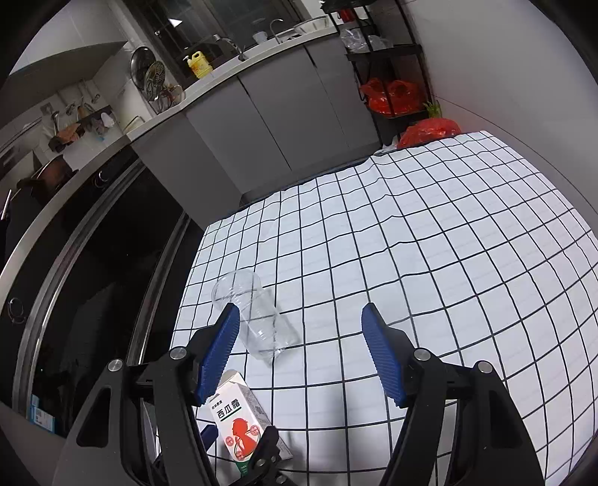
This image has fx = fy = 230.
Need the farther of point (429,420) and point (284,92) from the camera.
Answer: Point (284,92)
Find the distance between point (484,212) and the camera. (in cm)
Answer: Around 23.0 cm
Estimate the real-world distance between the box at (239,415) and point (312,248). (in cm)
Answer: Around 23.4 cm
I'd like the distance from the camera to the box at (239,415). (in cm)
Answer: Around 18.3 cm
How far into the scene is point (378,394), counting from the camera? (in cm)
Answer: Around 17.2 cm
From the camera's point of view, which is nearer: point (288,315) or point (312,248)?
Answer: Point (288,315)
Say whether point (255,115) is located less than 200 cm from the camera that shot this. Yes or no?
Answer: Yes
